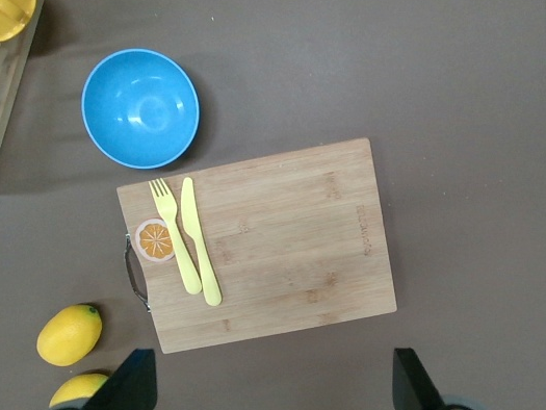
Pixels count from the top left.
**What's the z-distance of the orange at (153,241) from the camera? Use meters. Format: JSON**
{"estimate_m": 0.52}

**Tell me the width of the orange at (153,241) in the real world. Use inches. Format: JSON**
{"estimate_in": 2}

